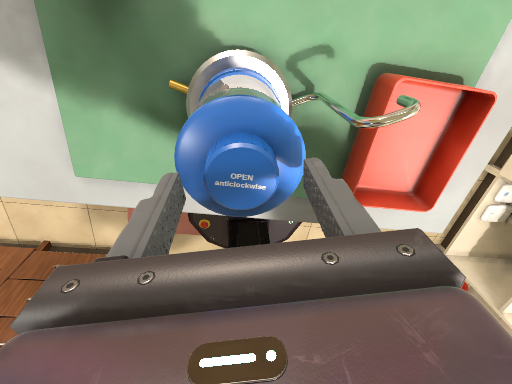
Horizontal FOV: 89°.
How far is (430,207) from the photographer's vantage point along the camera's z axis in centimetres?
37.9

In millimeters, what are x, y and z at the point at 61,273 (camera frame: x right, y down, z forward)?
(-56, 24, 75)

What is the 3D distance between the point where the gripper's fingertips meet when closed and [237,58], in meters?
0.186

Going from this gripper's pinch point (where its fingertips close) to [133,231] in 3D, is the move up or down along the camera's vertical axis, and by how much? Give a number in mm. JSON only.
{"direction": "down", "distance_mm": 25}

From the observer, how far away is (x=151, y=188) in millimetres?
399

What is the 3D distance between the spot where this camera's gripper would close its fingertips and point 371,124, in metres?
0.116

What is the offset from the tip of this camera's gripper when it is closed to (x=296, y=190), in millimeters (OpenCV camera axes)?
(72, 6, 244)

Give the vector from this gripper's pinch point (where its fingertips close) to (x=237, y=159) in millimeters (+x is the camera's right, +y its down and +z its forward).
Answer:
(-3, -11, -9)

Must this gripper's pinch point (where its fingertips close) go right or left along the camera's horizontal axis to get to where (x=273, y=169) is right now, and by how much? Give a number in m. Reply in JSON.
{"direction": "right", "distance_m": 0.019}

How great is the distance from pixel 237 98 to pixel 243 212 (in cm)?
8.4

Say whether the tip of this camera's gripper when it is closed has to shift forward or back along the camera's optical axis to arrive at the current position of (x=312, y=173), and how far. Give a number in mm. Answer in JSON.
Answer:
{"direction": "back", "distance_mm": 23}

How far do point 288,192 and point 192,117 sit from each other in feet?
0.280

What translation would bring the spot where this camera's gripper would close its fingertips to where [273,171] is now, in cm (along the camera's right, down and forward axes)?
(1.9, -0.5, -0.3)

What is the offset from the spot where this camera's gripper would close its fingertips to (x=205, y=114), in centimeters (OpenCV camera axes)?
(-2.3, -4.0, -0.3)

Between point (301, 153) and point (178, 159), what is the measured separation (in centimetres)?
8.4

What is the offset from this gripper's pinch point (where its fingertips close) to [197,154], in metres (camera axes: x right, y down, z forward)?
(-0.031, -0.017, 0.010)

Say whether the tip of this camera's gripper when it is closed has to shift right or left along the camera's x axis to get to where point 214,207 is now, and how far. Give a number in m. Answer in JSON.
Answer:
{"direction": "left", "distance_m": 0.023}

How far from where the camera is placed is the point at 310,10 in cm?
28.8

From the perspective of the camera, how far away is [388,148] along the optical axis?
0.375 meters

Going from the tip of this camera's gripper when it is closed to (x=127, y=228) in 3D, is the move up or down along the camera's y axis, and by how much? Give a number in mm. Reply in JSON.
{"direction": "down", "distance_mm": 24}
